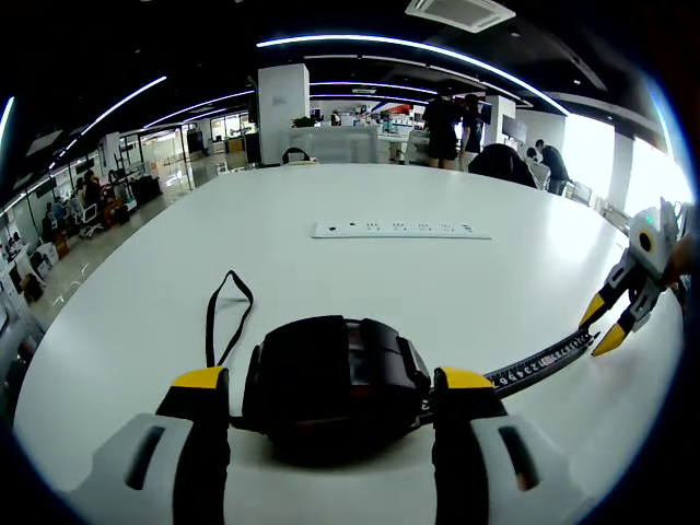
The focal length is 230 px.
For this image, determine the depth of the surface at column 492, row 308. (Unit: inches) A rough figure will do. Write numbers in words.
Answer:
Eight inches
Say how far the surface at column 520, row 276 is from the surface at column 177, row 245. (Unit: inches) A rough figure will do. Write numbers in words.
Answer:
Twenty-one inches
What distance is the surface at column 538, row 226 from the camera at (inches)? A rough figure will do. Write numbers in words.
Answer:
Sixteen inches
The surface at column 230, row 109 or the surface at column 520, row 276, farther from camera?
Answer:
The surface at column 230, row 109
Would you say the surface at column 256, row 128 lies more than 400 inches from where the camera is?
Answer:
No
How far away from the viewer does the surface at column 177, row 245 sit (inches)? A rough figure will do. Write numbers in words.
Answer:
Thirteen inches
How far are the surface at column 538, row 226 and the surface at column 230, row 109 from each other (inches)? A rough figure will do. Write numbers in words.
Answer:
Two hundred fifty-seven inches
